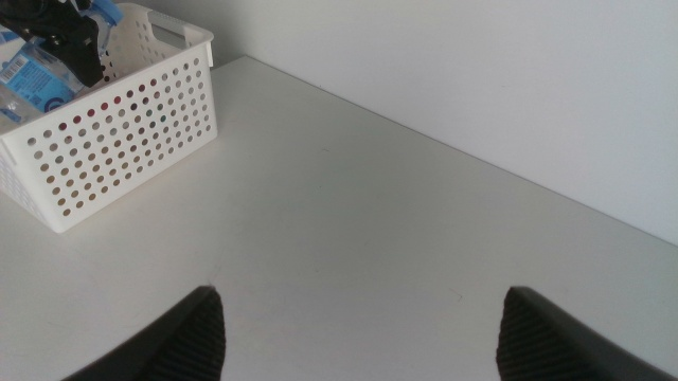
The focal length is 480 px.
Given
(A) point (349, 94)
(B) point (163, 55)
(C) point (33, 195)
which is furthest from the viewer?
(A) point (349, 94)

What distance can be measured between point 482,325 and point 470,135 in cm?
27.2

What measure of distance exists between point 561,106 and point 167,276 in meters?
0.468

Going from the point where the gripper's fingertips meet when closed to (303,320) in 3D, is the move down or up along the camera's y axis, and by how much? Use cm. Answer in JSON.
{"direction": "down", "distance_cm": 9.5}

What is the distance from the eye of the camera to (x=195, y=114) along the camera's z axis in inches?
24.61

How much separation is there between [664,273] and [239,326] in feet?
1.441

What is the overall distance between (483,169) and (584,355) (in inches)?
22.64

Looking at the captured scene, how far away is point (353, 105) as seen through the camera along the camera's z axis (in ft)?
2.505

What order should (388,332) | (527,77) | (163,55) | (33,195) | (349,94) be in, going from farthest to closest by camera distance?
(349,94) > (163,55) > (527,77) > (33,195) > (388,332)

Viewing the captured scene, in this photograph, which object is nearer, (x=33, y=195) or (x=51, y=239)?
(x=33, y=195)

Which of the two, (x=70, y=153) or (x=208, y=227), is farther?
(x=208, y=227)

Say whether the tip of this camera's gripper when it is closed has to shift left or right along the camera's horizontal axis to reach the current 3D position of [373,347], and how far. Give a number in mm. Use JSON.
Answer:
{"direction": "right", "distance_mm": 26}

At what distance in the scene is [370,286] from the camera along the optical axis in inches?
19.53

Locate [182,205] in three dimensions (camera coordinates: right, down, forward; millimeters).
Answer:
(-192, 20, 592)

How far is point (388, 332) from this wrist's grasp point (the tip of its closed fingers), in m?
0.355

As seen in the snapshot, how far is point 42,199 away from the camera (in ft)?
1.634

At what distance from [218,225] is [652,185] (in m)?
0.484

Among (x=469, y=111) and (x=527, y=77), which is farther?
(x=469, y=111)

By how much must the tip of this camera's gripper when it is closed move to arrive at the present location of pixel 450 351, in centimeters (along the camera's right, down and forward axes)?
(9.6, 11.7, 32.2)

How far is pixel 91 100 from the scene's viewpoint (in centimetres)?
48.4

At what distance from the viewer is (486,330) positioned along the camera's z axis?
45.5cm

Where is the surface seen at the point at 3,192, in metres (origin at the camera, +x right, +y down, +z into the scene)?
(-0.406, 0.003, 0.583)

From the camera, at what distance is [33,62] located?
0.479 m

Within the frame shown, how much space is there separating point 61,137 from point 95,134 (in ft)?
0.123

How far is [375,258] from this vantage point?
52.4 centimetres

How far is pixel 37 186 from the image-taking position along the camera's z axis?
1.586 feet

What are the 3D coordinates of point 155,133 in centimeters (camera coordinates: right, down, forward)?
(-22.3, -6.8, 58.4)
